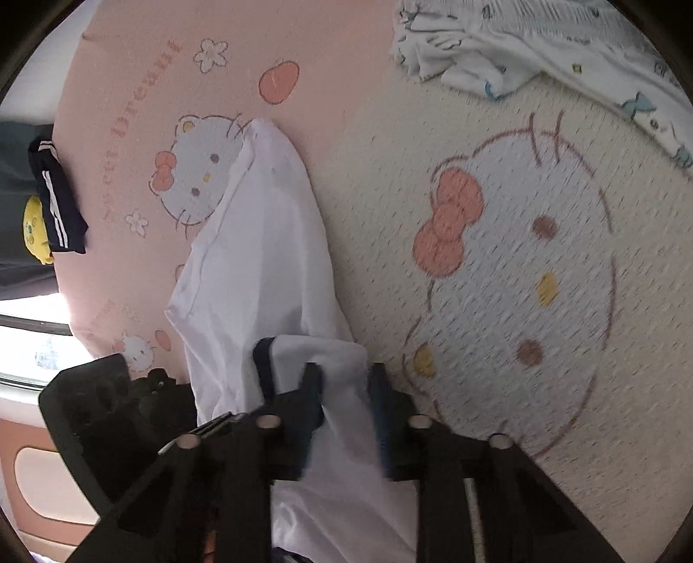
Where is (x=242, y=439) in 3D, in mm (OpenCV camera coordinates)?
(-32, 45, 70)

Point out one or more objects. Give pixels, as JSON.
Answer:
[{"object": "yellow toy", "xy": [35, 230]}, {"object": "crumpled white patterned garment", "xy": [542, 48]}]

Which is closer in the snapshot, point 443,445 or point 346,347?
point 443,445

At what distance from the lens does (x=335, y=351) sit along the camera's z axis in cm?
13.4

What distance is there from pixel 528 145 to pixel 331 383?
0.153 metres

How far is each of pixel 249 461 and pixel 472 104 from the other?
0.611 feet

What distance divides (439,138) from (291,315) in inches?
5.46

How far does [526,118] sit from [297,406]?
0.547 feet

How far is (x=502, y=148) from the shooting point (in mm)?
99

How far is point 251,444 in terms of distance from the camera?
0.223 feet

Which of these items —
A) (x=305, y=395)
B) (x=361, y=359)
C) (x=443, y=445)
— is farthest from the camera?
(x=361, y=359)

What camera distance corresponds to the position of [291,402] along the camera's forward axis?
9.4 cm

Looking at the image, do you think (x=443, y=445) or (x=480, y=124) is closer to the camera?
(x=443, y=445)

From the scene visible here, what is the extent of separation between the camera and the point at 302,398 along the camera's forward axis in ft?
0.316

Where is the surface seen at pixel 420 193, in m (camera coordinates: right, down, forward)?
(0.041, -0.055, 0.135)

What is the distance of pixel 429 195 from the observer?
130 mm

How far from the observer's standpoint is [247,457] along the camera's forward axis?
6.2 cm

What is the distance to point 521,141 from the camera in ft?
0.297
